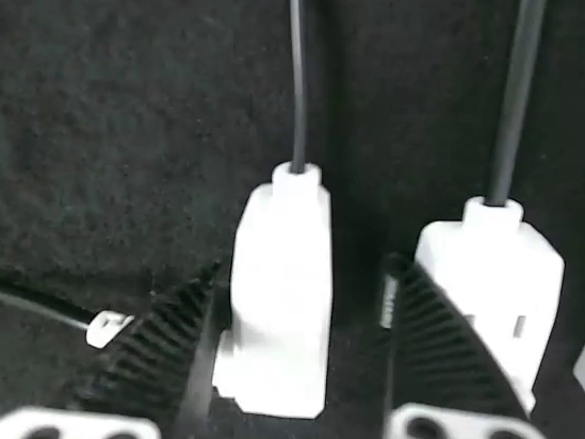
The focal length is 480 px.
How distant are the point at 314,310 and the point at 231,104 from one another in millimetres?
50

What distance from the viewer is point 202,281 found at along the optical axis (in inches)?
4.44

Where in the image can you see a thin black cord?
(298, 53)

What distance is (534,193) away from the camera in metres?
0.125

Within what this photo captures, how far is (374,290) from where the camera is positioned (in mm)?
135

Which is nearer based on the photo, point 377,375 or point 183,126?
point 183,126

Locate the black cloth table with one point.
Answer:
(76, 117)

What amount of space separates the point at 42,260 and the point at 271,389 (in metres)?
0.069

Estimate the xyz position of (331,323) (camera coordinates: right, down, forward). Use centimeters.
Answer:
(1.1, 3.0, 14.0)

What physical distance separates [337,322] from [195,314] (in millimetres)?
49

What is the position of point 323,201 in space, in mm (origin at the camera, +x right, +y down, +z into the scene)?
(7, -4, 107)

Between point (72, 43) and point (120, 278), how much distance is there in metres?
0.061

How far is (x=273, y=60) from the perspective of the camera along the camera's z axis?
0.106 m

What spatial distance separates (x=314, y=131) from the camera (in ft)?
0.377

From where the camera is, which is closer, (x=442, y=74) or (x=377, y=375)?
(x=442, y=74)

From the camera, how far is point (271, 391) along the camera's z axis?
11.4 cm

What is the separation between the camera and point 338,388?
0.148 metres

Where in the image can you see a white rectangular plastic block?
[279,298]

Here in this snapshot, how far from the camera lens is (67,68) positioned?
0.106 metres
